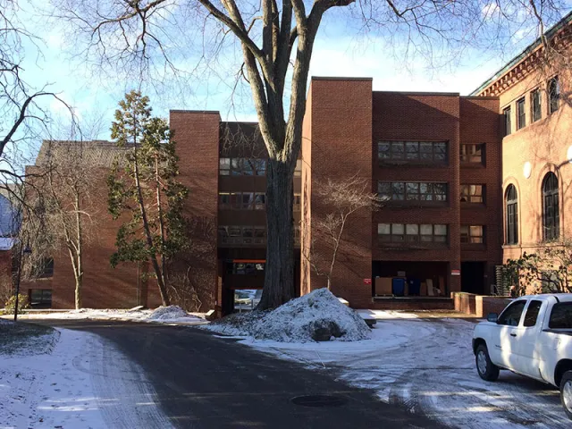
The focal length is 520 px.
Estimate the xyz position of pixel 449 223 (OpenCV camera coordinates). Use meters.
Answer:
(10.70, 0.62, 34.00)

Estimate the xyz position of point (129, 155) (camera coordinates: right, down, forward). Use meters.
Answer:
(-9.39, -3.56, 31.00)

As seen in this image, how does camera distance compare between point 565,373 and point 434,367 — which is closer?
point 565,373

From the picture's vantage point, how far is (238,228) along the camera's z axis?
39125 millimetres

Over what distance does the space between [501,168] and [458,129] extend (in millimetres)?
4064

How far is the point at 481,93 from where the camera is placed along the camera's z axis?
37.0 m

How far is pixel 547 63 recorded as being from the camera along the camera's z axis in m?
12.0

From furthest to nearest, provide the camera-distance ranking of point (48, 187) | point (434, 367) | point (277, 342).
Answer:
point (48, 187)
point (277, 342)
point (434, 367)

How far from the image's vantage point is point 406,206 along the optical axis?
1346 inches

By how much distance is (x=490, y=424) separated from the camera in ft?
20.6

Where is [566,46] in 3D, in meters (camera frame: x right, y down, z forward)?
(7.42, -4.44, 13.73)

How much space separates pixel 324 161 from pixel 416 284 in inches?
451

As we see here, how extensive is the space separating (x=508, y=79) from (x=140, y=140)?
23.2 metres

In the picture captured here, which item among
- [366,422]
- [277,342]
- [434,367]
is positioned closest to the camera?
[366,422]

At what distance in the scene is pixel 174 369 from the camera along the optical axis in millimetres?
9859

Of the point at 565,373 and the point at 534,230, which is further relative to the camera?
the point at 534,230

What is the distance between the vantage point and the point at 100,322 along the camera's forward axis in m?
22.3

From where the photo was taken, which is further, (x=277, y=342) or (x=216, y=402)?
(x=277, y=342)

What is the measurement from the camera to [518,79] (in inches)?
1252

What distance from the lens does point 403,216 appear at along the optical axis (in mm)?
34156

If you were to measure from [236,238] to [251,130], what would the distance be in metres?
8.35

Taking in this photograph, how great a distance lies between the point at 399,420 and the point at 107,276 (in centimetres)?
3590

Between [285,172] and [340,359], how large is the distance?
706 centimetres
